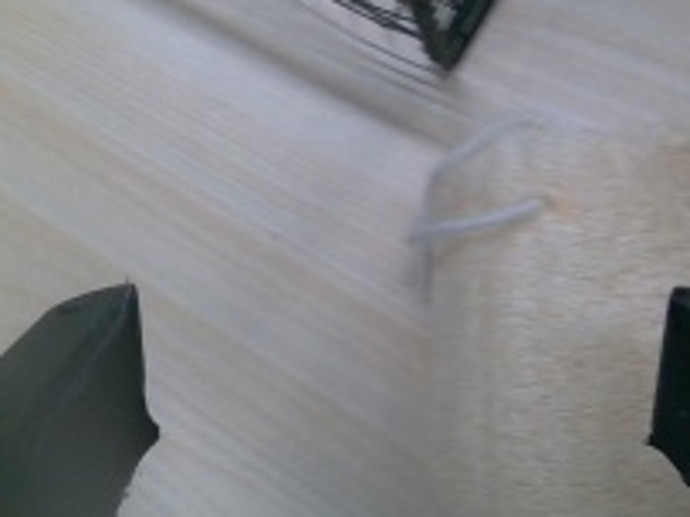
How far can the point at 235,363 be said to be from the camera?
20.8 centimetres

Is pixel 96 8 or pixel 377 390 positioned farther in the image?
pixel 96 8

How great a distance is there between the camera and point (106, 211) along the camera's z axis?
22.1 cm

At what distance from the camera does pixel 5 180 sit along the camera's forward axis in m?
0.23

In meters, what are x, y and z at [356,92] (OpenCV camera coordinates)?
(0.003, -0.046, 0.206)

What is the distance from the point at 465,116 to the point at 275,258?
0.07 m

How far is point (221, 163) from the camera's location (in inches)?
8.42

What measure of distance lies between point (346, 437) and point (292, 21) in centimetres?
11.8

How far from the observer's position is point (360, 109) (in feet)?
0.67

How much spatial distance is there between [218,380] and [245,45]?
97mm

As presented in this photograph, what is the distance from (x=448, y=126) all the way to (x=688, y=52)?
0.06m

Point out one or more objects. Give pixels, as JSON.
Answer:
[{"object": "beige loofah sponge", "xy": [583, 349]}]

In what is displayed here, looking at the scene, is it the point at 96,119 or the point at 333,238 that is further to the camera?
the point at 96,119

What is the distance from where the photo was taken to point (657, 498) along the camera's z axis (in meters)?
0.15

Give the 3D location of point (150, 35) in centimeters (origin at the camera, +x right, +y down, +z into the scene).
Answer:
(-5.9, -6.7, 22.3)

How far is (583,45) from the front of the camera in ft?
0.63

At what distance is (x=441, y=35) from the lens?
0.574ft
